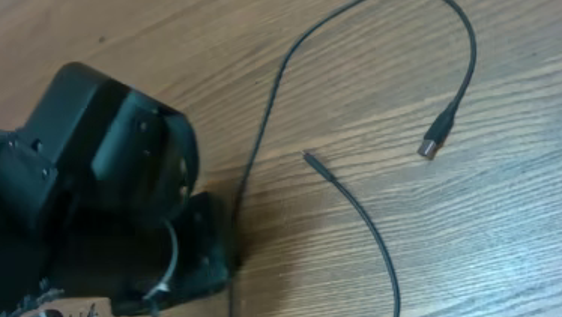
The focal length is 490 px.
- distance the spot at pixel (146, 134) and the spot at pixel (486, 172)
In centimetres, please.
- About 25 centimetres.
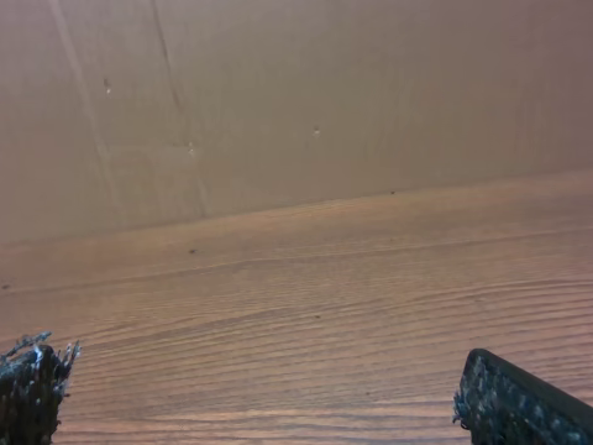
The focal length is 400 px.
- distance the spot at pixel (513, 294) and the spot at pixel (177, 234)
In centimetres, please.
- About 45 centimetres.
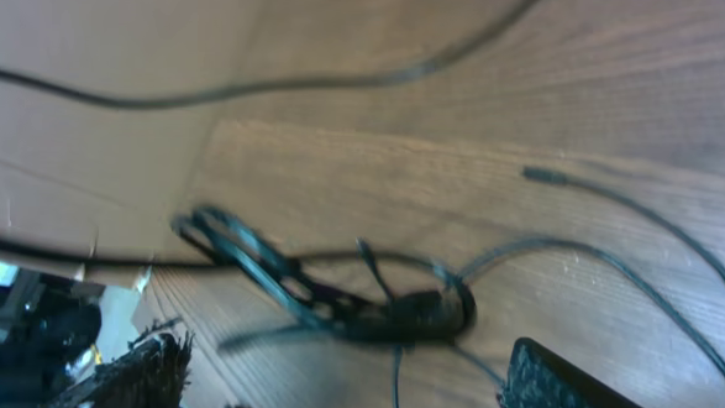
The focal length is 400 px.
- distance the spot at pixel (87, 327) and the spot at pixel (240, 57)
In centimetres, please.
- About 319 centimetres.
